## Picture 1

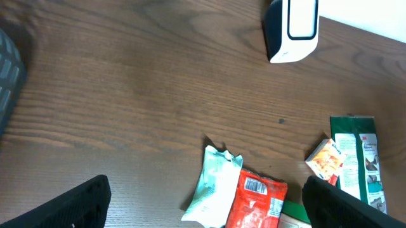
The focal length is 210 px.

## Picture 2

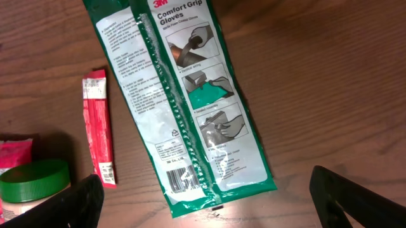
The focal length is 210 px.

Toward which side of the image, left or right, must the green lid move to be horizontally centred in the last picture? Right
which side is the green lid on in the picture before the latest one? Right
